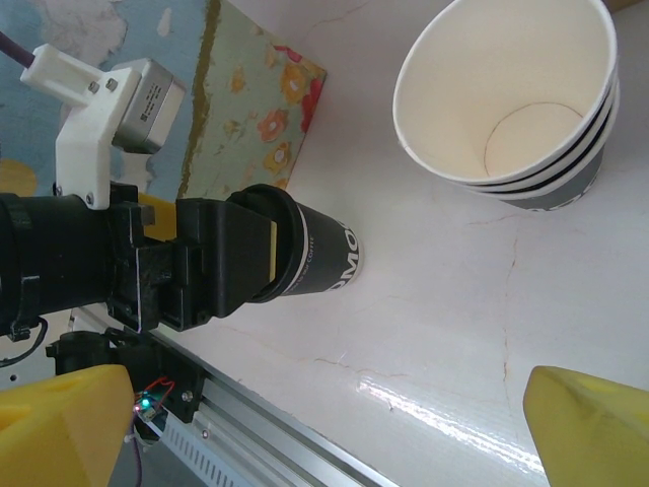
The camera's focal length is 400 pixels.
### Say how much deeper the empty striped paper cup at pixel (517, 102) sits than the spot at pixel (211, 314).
approximately 4.2 cm

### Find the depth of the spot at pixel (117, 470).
approximately 58.3 cm

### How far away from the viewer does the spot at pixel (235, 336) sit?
approximately 45.8 cm

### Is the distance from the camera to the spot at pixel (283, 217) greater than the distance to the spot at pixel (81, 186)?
yes

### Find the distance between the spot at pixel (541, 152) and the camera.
approximately 24.5 cm

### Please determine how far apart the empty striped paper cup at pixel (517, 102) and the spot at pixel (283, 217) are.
approximately 16.6 cm

